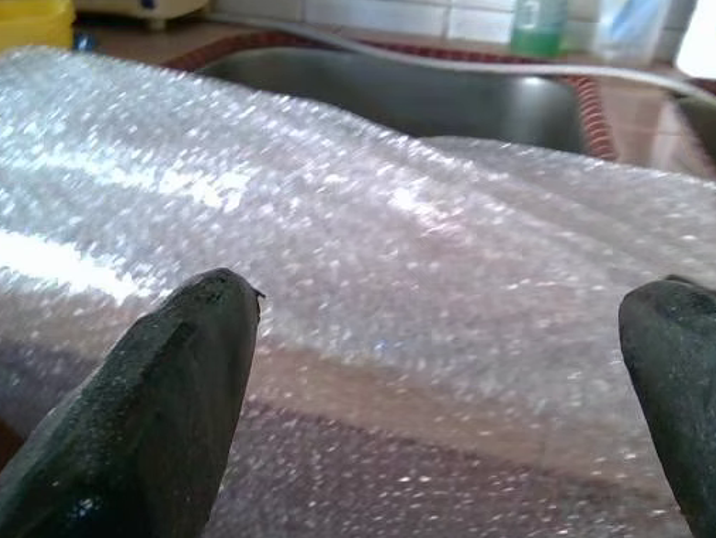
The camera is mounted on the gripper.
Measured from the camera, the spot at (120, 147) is 0.309 m away.
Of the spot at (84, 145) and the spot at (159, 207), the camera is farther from the spot at (84, 145).
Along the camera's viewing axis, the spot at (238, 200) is 0.272 m out.
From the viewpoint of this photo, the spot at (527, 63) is 0.626 m away.
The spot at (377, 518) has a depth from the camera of 0.302 m.
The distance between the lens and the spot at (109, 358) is 0.072 m.
